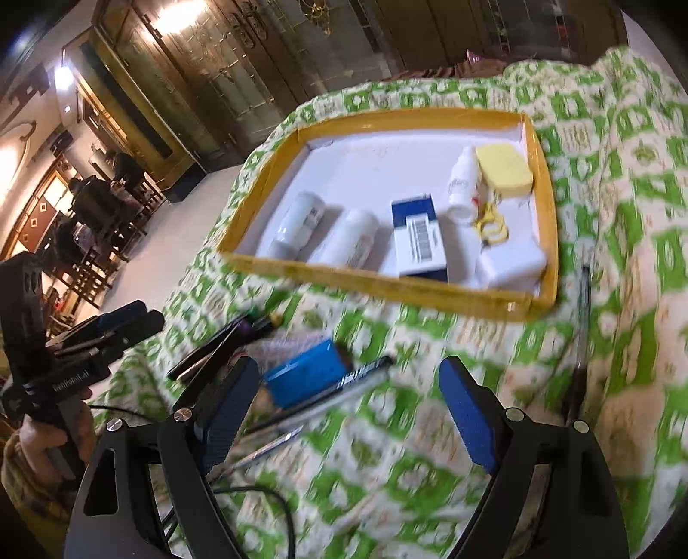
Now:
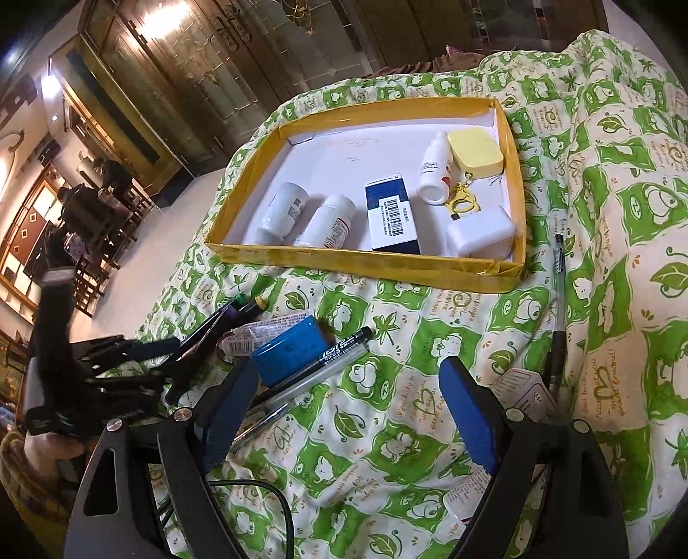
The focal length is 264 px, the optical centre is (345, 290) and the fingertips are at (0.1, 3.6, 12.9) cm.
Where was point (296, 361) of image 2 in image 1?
[313, 384]
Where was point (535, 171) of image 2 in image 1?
[564, 194]
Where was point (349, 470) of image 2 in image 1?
[364, 500]
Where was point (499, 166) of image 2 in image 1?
[528, 187]
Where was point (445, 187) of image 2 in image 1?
[474, 207]
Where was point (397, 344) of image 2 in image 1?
[419, 374]
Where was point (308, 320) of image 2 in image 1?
[326, 342]
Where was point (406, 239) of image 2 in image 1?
[435, 267]
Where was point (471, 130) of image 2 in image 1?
[499, 146]
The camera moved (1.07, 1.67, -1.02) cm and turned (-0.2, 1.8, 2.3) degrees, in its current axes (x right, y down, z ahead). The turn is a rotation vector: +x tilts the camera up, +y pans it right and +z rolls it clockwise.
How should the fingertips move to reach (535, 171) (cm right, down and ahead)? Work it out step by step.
In image 1: (564, 194)
Lens distortion: too large to triangulate
Depth: about 19.1 cm
Right of the camera: about 18.8 cm
Down from the camera: about -11.8 cm
Offset = (right, down, depth) - fingertips = (18.8, -11.8, 19.1) - (0.1, 3.6, 12.9) = (18.7, -15.4, 6.2) cm
Between the fingers? no
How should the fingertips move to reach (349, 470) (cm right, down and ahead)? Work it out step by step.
In image 1: (364, 500)
Lens distortion: too large to triangulate
Depth: about 13.2 cm
Right of the camera: about 0.2 cm
Down from the camera: about 10.7 cm
Offset = (right, down, depth) - fingertips = (0.2, 10.7, 13.2) - (0.1, 3.6, 12.9) = (0.1, 7.1, 0.3) cm
Between the fingers? no
